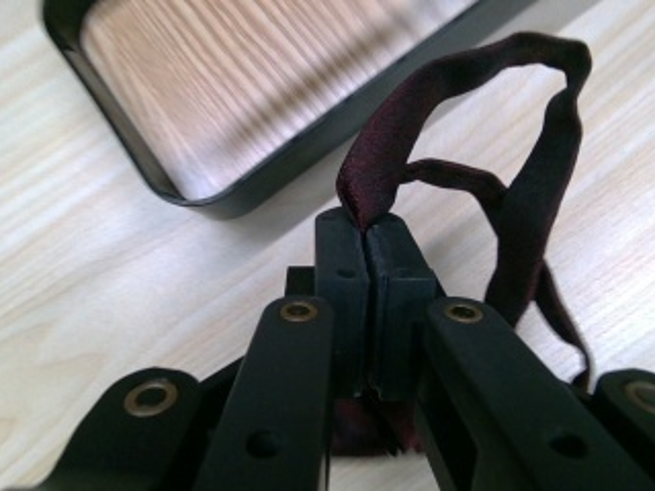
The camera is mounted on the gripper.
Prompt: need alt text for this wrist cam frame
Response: A black gripper pinches a dark maroon ribbon near a black-rimmed tray on a pale wood-grain surface.

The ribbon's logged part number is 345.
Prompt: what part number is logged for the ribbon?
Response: The ribbon's logged part number is 345.

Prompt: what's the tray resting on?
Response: a light wood-grain surface

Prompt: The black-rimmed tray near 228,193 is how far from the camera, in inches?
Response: 5.1 inches.

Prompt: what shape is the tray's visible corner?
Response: The tray's visible corner is rounded.

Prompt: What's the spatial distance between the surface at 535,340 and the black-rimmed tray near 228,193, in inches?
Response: 4.2 inches.

